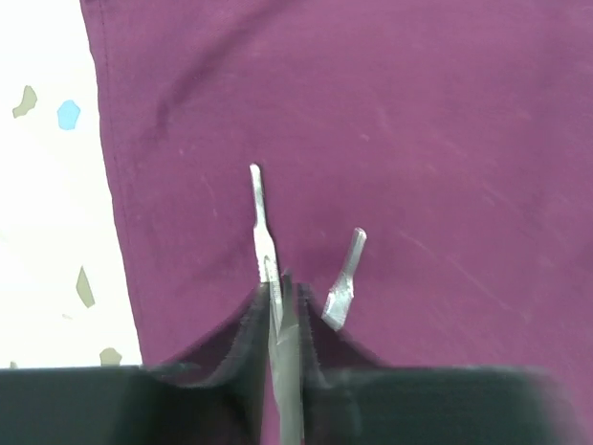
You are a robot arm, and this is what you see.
Question: the camera and pixel (x=156, y=77) more than 31 cm apart?
Answer: No

Question: Identify the one closer to the camera: pixel (x=58, y=33) or pixel (x=578, y=170).
Answer: Pixel (x=578, y=170)

Question: Which object lies further away from the lens, pixel (x=509, y=427) or pixel (x=170, y=236)?
Answer: Pixel (x=170, y=236)

Question: Which is nearer to us in this shot, pixel (x=513, y=427) or pixel (x=325, y=321)?
Answer: Pixel (x=513, y=427)

